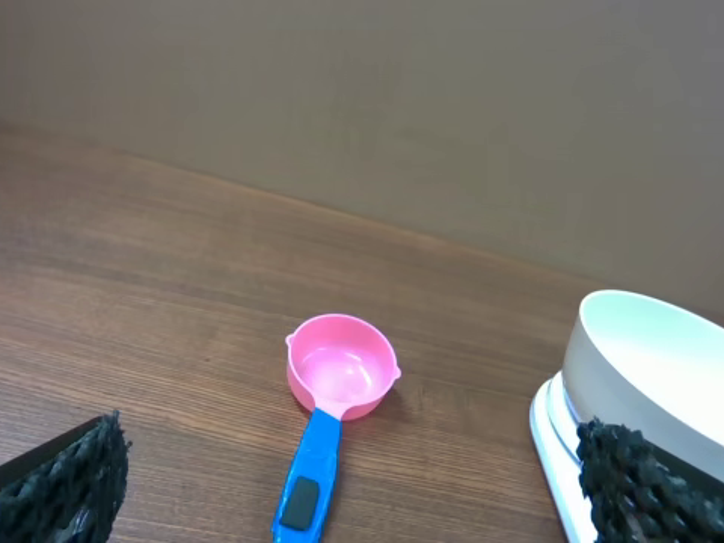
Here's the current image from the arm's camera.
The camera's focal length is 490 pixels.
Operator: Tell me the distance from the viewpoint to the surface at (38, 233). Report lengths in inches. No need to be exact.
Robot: 16 in.
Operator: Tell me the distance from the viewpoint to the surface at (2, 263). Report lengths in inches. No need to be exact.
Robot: 14 in.
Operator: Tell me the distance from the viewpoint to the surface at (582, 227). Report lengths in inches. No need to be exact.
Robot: 24 in.
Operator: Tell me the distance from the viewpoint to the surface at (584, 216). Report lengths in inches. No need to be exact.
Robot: 24 in.
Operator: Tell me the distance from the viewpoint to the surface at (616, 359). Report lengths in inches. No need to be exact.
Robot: 15 in.
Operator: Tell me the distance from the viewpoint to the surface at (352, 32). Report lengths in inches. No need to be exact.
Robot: 21 in.
